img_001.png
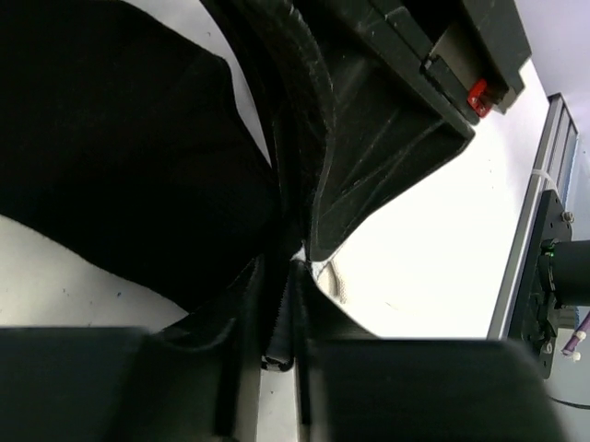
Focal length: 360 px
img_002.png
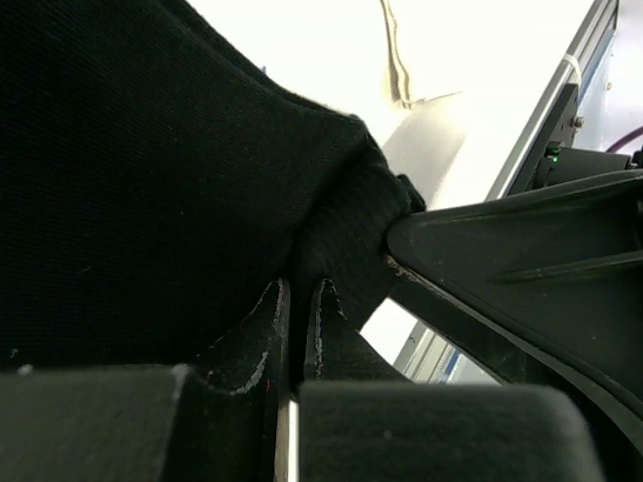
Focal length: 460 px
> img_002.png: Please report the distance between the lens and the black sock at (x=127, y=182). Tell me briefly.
Roughly 4.0 inches from the viewpoint.
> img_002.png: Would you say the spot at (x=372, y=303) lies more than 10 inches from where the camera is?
No
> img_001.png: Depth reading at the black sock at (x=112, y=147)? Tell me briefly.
Close to 5.1 inches.
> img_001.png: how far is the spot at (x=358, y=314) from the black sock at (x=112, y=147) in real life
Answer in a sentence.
It's about 5.7 inches.
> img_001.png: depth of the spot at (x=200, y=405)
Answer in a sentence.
It's roughly 2.2 inches from the lens.
